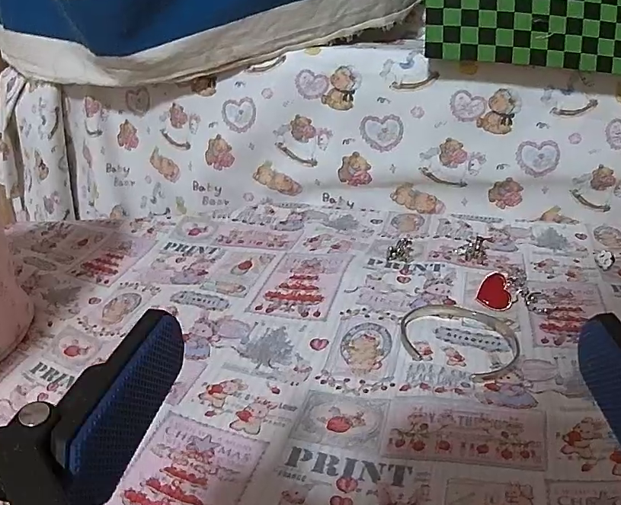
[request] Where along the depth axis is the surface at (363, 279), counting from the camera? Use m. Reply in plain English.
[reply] The surface at (363, 279) appears at a camera distance of 0.31 m.
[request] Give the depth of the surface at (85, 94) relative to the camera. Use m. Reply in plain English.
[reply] The depth of the surface at (85, 94) is 0.46 m.
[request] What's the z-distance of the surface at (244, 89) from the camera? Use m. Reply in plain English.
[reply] The surface at (244, 89) has a depth from the camera of 0.40 m.
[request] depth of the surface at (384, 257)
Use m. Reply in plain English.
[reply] In this image, the depth of the surface at (384, 257) is roughly 0.33 m.
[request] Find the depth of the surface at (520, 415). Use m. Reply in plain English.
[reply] In camera coordinates, the surface at (520, 415) has a depth of 0.20 m.
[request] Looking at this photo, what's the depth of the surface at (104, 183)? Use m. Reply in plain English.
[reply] Seen from the camera, the surface at (104, 183) lies at a depth of 0.48 m.
